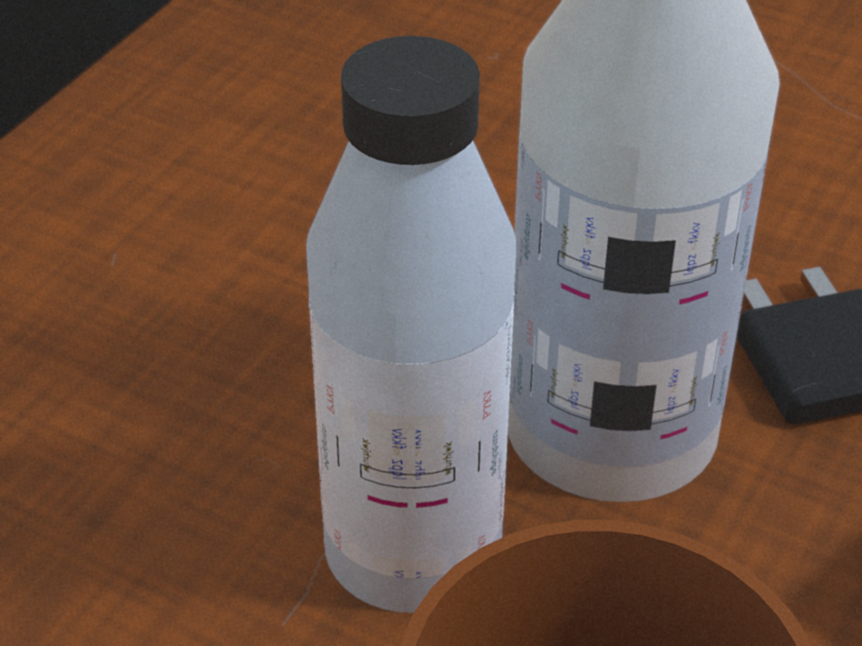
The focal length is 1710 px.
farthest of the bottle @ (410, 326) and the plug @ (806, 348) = The plug.
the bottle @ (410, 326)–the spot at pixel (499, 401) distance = 0.045 m.
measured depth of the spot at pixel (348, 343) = 0.397 m.
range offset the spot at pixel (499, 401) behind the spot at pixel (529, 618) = 0.059 m.
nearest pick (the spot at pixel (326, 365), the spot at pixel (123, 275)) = The spot at pixel (326, 365).
